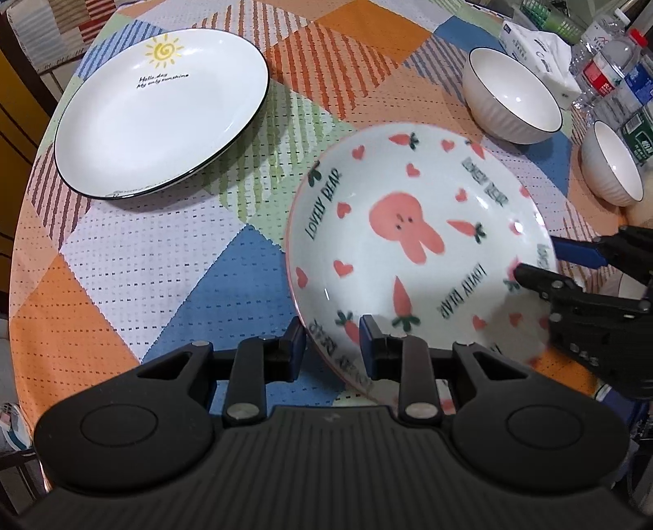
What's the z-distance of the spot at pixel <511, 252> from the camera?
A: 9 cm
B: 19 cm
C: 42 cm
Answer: B
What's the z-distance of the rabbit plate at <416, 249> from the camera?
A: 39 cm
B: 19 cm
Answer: B
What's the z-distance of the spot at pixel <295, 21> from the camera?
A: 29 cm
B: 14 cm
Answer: A
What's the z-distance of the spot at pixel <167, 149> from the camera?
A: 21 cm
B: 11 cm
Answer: A
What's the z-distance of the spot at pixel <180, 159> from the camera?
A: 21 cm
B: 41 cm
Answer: A
